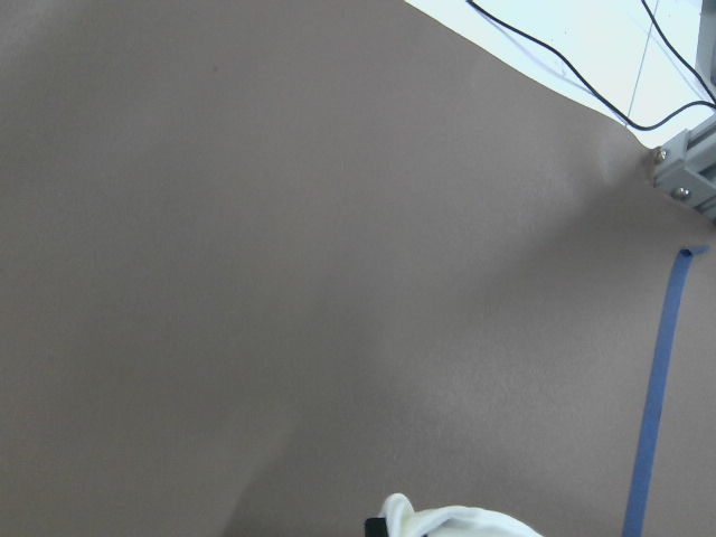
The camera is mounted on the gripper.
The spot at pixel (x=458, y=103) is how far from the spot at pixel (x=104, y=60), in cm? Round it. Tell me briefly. About 19 centimetres apart.
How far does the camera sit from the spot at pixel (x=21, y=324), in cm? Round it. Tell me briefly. That's 20 centimetres.
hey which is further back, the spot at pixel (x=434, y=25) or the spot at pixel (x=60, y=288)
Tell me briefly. The spot at pixel (x=434, y=25) is the more distant one.
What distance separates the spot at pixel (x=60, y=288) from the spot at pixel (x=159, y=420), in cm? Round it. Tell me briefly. That's roughly 7 centimetres.
